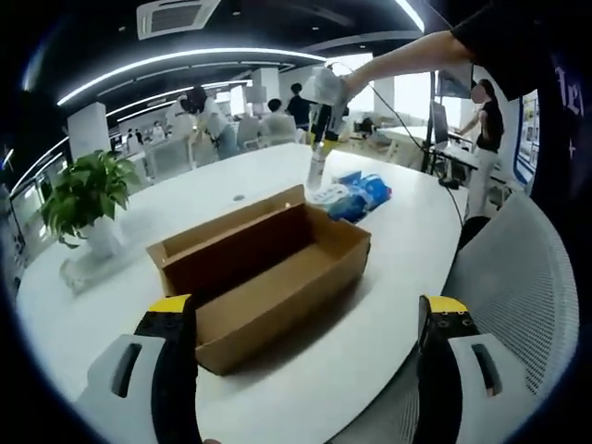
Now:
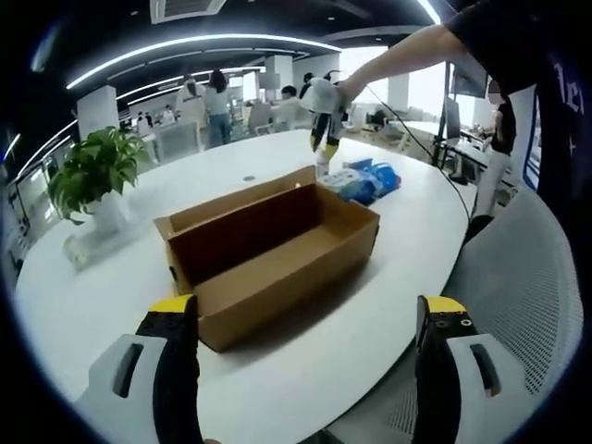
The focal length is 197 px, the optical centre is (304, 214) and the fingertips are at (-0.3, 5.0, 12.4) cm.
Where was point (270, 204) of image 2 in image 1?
[261, 227]
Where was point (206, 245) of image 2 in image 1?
[200, 272]
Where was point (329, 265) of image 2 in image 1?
[323, 286]
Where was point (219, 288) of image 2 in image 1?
[215, 314]
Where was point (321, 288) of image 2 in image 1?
[317, 307]
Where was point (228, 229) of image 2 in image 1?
[220, 255]
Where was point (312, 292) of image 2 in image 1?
[308, 313]
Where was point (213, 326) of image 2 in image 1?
[212, 351]
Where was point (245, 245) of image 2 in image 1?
[239, 269]
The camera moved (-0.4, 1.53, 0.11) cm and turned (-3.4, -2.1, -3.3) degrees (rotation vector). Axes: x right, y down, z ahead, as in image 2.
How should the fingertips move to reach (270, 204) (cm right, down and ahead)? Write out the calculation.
Same point in image 1: (261, 227)
Lens distortion: small
Without the rotation = (261, 227) rotated by (3.4, 2.1, 3.3) degrees = (268, 213)
Shift in y = 213 - 204 = 9 px, too small to triangulate
Depth ≈ 33.2 cm
Right of the camera = (x - centre x) · depth / focal length = (270 - 304) · 33.2 / 197 = -5.7 cm
Down from the camera = (y - centre y) · depth / focal length = (204 - 214) · 33.2 / 197 = -1.7 cm
From the fingertips = (right, down, depth) - fingertips = (-5.7, -1.7, 33.2) - (-0.3, 5.0, 12.4) = (-5.4, -6.7, 20.8) cm
Between the fingers? no
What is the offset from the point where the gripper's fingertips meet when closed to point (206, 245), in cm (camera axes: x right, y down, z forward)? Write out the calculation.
Same point in image 1: (200, 272)
Lens distortion: too large to triangulate
Depth ≈ 27.8 cm
Right of the camera ≈ -15.3 cm
Down from the camera ≈ 4.9 cm
From the fingertips = (right, down, depth) - fingertips = (-15.3, 4.9, 27.8) - (-0.3, 5.0, 12.4) = (-15.0, -0.1, 15.4) cm
Between the fingers? no
